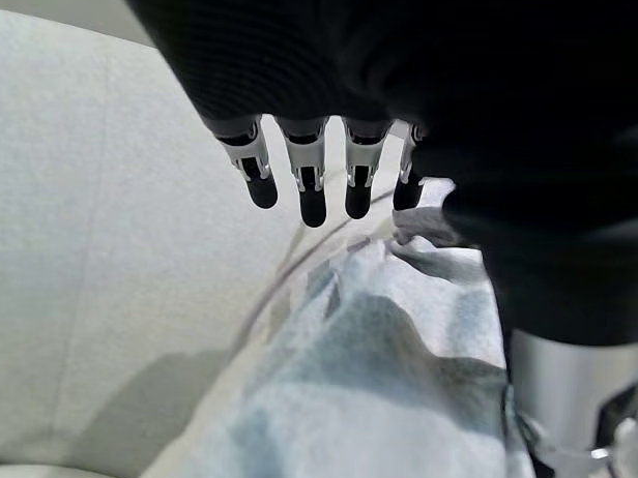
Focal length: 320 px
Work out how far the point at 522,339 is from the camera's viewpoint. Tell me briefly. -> Close to 7.5cm.
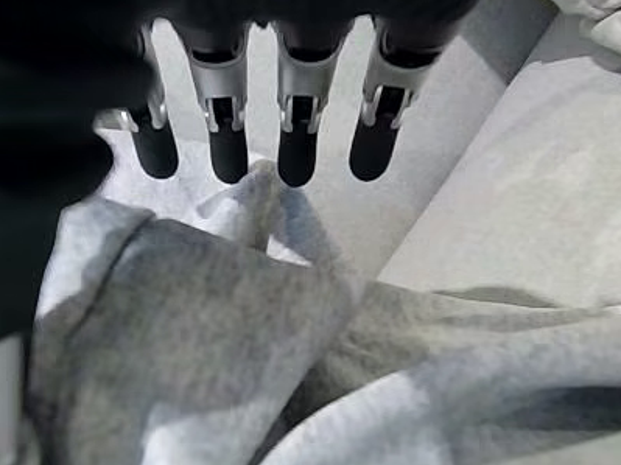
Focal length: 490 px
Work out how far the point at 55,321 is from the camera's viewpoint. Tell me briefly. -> Close to 10.8cm.
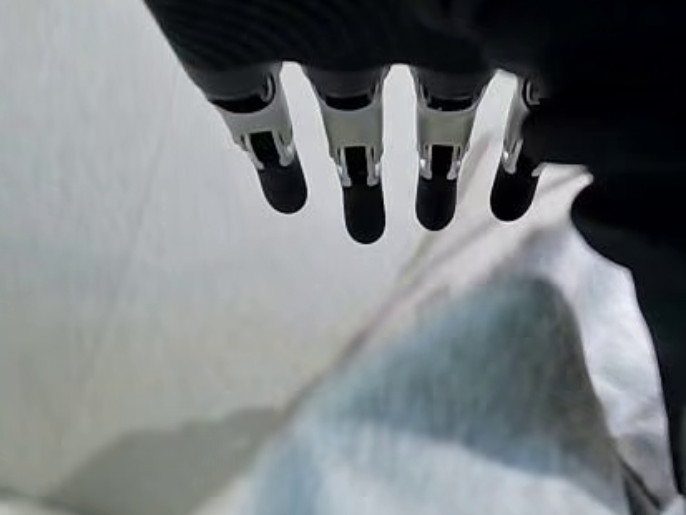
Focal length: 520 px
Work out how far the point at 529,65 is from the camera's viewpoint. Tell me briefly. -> Close to 6.1cm.
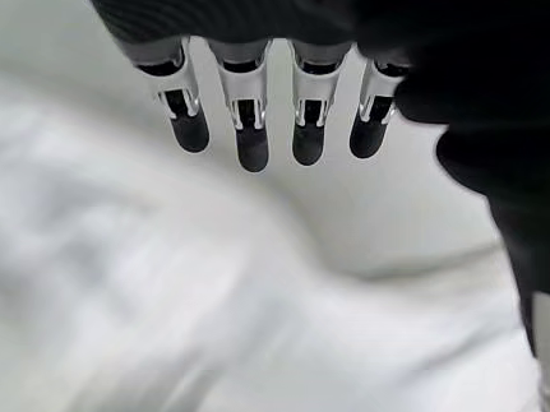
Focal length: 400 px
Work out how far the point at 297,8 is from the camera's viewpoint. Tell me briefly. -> Close to 7.3cm.
